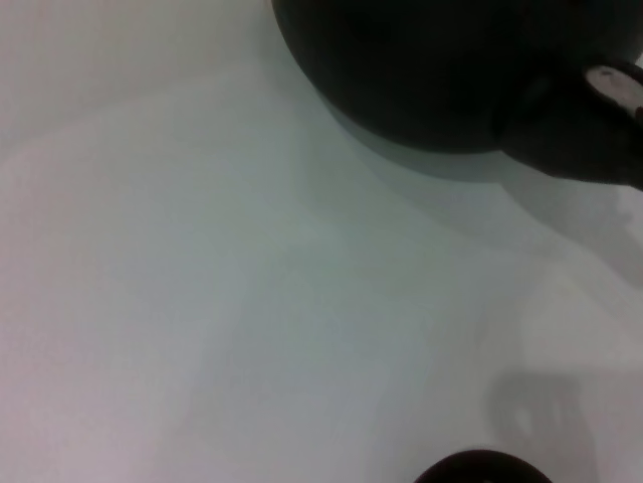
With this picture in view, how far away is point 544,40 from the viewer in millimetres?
161

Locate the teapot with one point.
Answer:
(422, 69)

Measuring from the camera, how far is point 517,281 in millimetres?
214

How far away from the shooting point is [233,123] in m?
0.225

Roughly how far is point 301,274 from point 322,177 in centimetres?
3.7

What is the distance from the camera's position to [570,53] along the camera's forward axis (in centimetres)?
16.3

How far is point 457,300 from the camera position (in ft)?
0.688

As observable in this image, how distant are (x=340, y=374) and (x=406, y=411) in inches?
0.95

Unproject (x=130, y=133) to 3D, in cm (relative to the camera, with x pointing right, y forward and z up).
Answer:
(-7.1, 22.0, 3.9)

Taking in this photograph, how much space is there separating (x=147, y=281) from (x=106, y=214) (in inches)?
1.10

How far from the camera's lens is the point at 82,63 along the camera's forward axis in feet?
0.746

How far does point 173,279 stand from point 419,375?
88 mm

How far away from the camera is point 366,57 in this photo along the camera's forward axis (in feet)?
0.589

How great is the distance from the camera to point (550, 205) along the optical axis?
224 mm

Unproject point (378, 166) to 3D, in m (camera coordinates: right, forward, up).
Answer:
(0.018, 0.223, 0.028)
